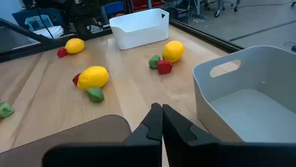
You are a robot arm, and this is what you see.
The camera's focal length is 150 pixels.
<question>What's the approach-axis offset to the pale grey basket at 249,93 from the fingertips?
A. 77 millimeters
B. 253 millimeters
C. 140 millimeters</question>
<answer>C</answer>
<question>Would the gripper have to move left or right to meet the pale grey basket at 249,93?
A. left
B. right</question>
<answer>B</answer>
